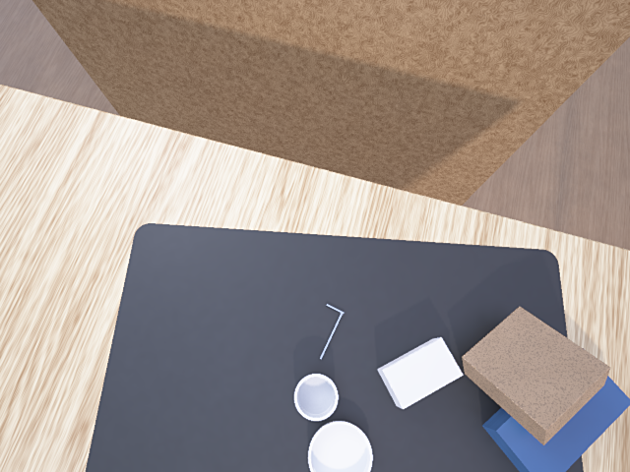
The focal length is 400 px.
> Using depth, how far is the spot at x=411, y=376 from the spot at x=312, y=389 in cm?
8.7 centimeters
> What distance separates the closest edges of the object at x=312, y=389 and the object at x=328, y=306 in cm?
1.4 centimeters
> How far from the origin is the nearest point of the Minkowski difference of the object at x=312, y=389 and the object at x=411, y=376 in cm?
4.2 centimeters
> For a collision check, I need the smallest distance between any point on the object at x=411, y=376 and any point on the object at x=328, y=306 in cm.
4.9 centimeters
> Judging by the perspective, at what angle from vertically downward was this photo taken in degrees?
17 deg
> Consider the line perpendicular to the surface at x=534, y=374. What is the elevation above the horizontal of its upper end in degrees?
56 deg
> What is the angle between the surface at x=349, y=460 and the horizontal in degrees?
0 deg
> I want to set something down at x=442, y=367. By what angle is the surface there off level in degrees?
0 deg
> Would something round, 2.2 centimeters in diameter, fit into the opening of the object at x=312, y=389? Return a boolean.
True
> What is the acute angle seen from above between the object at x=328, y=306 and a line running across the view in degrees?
64 deg
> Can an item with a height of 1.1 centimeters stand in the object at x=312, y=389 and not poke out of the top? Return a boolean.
True
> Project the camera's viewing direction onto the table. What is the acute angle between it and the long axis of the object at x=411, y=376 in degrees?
60 deg
